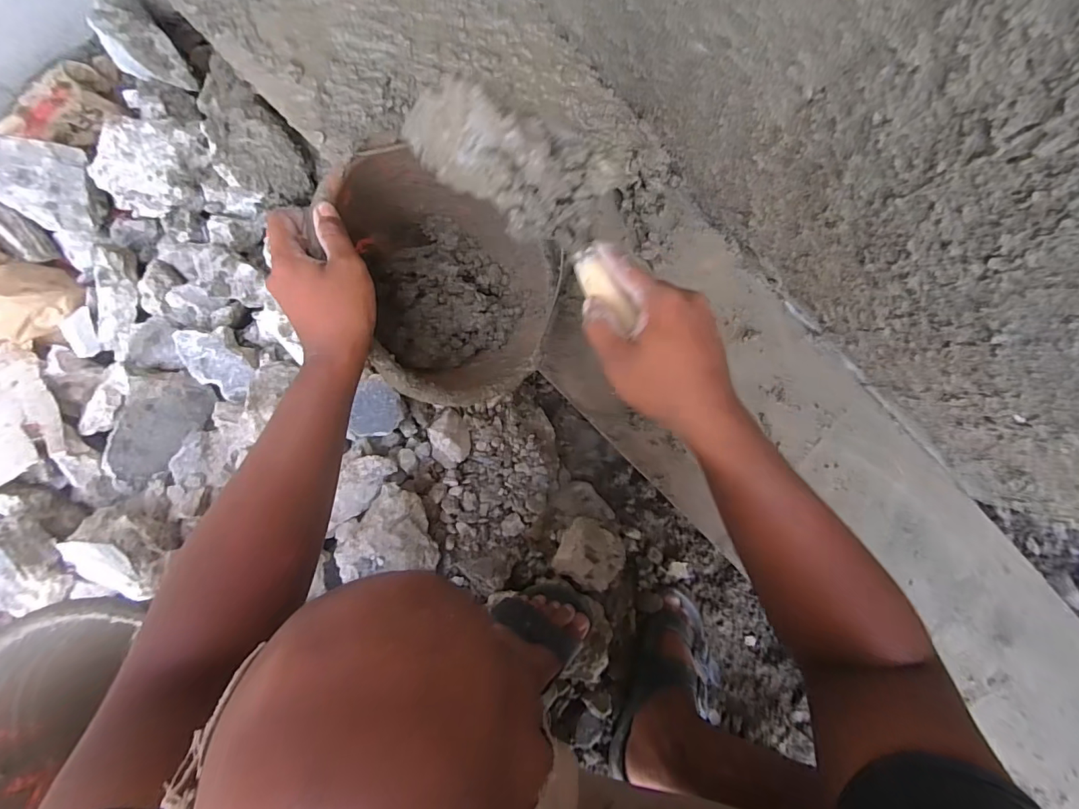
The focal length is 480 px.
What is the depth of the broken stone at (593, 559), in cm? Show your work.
Edge pixels: (561, 535), (622, 570)
Physical size ≈ 9.1 cm
Apparent size = √((622 - 561)² + (570 - 535)²) = 70 px
Distance from the camera = focal length × physical size / apparent size = 480 × 9.1 / 70 = 62.4 cm
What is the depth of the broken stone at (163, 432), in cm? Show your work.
Edge pixels: (179, 371), (139, 485)
Physical size ≈ 16.7 cm
Apparent size = √((179 - 139)² + (485 - 371)²) = 121 px
Distance from the camera = focal length × physical size / apparent size = 480 × 16.7 / 121 = 66.2 cm
